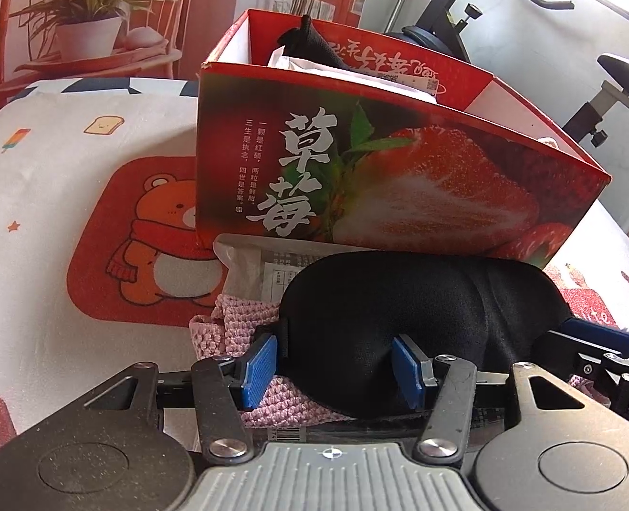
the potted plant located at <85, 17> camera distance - 47.3 cm
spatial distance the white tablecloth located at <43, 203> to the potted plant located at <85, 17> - 53.7 cm
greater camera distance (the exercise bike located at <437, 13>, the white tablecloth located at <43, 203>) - The exercise bike
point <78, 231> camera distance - 22.6 cm
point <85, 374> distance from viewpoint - 16.1 cm
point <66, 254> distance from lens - 21.0 cm
